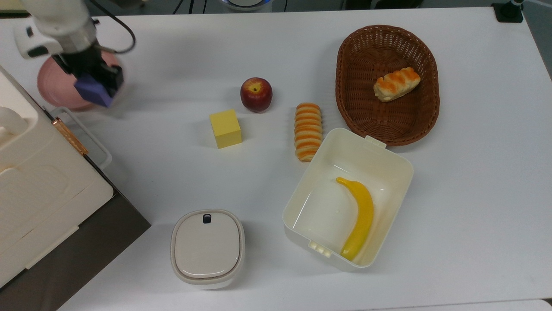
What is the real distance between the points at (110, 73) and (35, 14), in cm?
18.8
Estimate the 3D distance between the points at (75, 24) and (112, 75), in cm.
13.7
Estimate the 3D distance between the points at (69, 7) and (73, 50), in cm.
9.0
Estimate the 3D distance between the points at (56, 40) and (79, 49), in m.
0.038
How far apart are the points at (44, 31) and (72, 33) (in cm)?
4.1
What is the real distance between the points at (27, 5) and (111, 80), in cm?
21.3
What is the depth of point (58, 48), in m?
0.656
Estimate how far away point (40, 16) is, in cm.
59.2
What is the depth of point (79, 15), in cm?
63.1
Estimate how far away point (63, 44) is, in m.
0.651
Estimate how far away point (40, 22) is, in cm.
61.1
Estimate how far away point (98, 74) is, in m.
0.770
